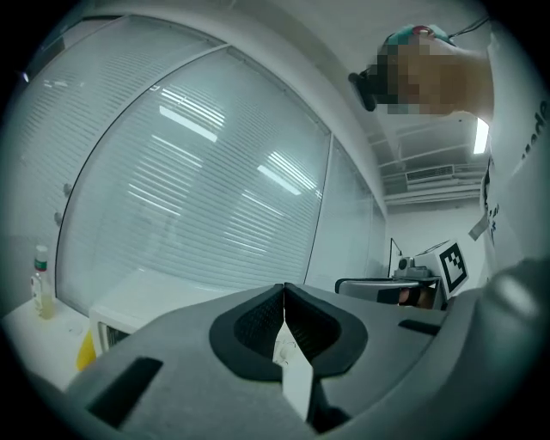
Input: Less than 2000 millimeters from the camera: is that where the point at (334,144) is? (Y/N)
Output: Y
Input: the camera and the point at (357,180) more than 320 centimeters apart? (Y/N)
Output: N
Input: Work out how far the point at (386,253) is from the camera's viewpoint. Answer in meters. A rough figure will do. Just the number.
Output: 1.90
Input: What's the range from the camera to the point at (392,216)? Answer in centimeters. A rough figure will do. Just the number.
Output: 203
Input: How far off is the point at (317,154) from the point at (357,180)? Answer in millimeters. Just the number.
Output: 778
